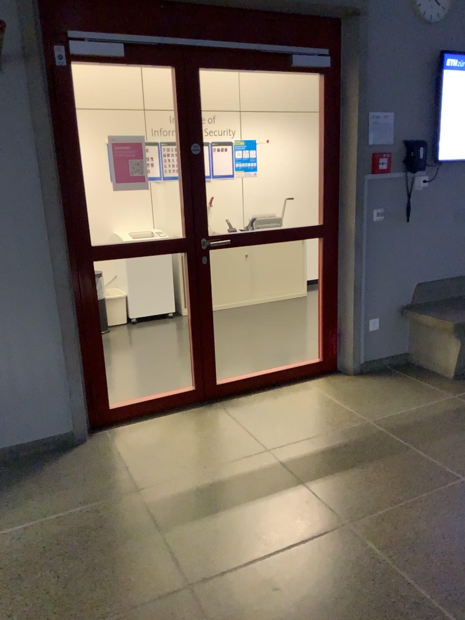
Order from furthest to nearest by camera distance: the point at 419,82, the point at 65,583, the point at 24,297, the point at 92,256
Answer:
the point at 419,82 > the point at 92,256 > the point at 24,297 > the point at 65,583

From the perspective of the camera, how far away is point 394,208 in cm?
365

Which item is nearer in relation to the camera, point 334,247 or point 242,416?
point 242,416

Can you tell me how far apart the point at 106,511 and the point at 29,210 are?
4.97 ft

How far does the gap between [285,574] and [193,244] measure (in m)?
1.91

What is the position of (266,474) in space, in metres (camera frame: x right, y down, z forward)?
(0.17, 0.86, 2.56)

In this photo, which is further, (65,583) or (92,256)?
(92,256)

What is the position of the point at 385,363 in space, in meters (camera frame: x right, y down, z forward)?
(1.16, 0.46, 3.89)

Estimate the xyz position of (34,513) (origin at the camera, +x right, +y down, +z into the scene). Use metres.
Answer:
(-0.89, 0.95, 2.31)

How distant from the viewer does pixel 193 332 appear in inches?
131

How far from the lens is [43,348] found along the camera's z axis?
2787mm

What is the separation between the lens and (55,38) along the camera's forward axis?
2.56m

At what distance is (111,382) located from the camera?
3756 mm

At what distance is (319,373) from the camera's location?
3766 millimetres

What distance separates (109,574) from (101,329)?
1.49 metres

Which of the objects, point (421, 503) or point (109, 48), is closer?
point (421, 503)

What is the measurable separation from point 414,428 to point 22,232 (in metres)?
2.39

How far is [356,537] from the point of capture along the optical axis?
2.09 meters

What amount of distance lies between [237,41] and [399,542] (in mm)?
2732

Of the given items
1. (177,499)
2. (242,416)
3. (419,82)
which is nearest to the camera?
(177,499)

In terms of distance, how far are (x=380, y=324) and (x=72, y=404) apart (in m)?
2.25

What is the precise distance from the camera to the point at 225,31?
298 cm

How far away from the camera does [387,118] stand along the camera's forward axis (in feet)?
11.4
